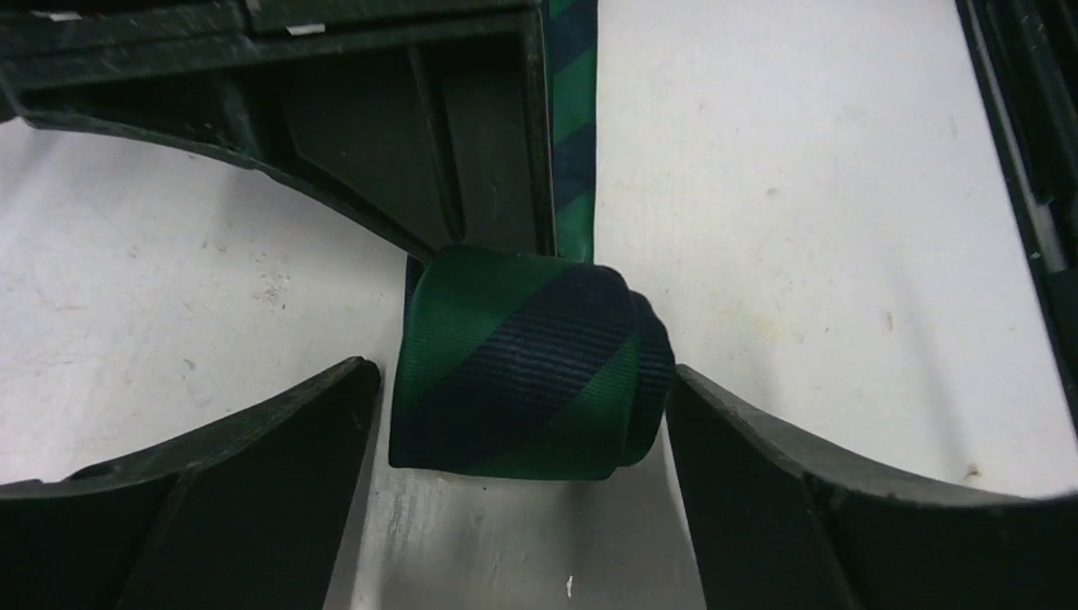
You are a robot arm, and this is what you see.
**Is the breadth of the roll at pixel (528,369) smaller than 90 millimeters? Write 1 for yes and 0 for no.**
1

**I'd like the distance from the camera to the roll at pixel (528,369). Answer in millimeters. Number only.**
107

